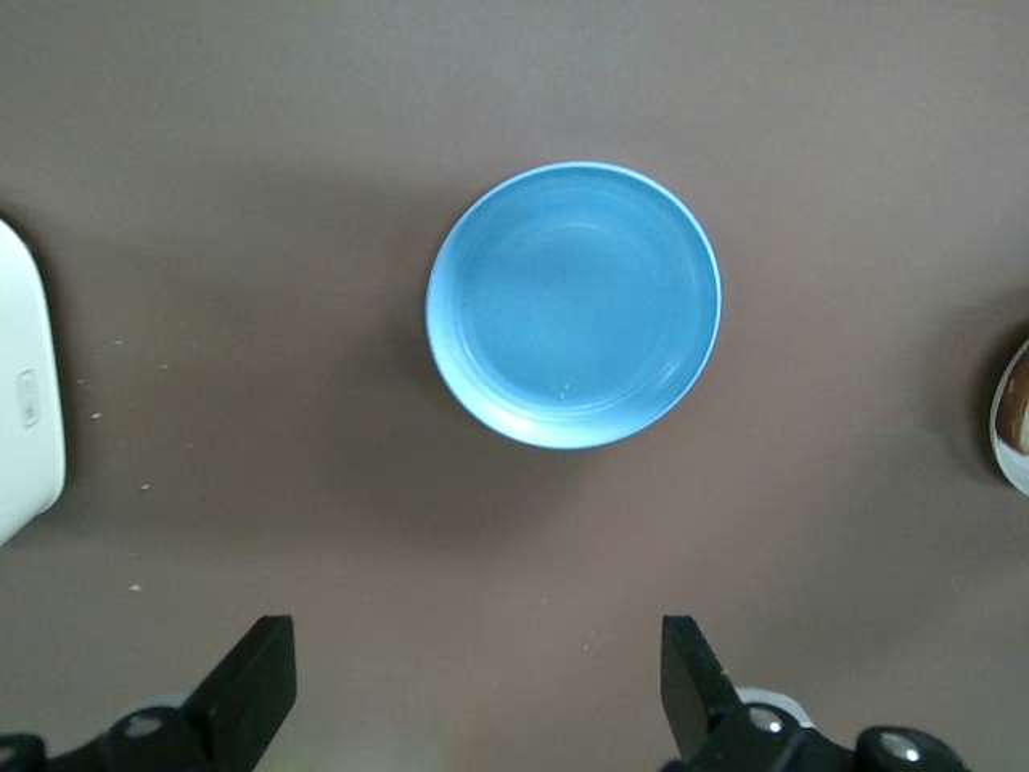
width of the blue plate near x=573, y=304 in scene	20 cm.
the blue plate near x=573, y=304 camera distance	44 cm.
